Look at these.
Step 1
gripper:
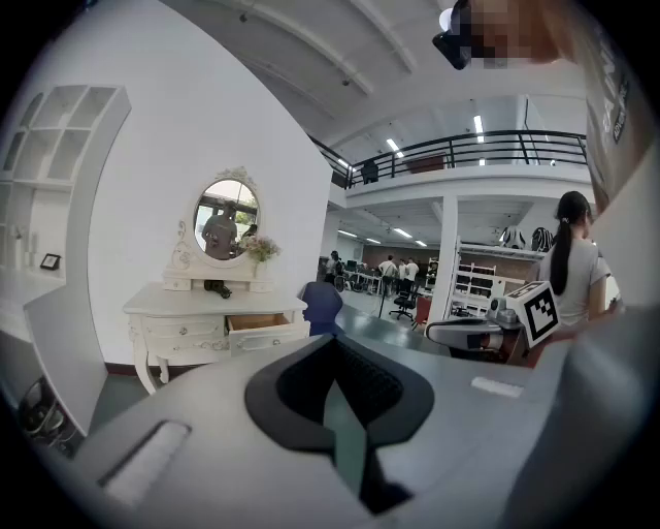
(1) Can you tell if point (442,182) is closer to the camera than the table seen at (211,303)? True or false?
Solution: false
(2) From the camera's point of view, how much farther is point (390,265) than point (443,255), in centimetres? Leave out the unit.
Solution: 284
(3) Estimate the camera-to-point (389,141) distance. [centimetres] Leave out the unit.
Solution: 413
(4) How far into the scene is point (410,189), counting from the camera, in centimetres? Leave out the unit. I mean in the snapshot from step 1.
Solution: 259
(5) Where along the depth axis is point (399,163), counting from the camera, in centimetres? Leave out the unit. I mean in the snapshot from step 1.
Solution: 293
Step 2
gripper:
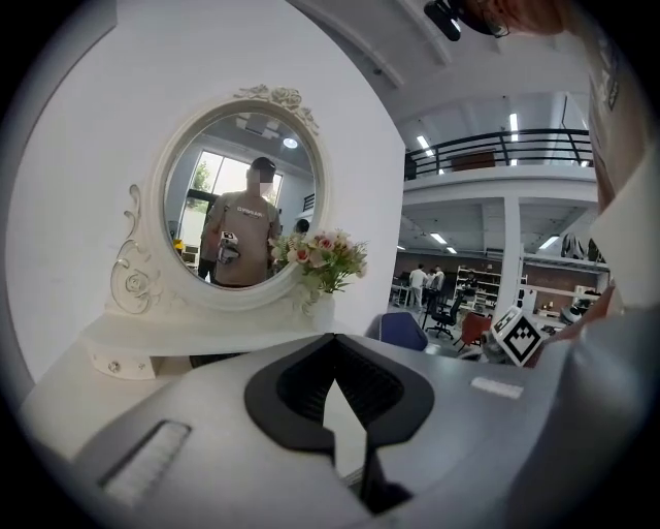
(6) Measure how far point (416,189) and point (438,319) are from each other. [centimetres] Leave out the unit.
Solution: 291
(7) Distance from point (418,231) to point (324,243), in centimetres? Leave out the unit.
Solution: 463
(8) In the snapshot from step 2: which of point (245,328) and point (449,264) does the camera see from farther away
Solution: point (449,264)
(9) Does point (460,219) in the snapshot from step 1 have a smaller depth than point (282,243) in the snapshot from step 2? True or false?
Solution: false
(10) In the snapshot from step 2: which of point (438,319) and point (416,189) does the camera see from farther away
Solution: point (438,319)
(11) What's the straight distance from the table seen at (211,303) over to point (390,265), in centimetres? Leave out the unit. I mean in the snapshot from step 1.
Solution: 501
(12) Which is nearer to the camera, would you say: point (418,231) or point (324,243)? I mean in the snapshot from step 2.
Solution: point (324,243)
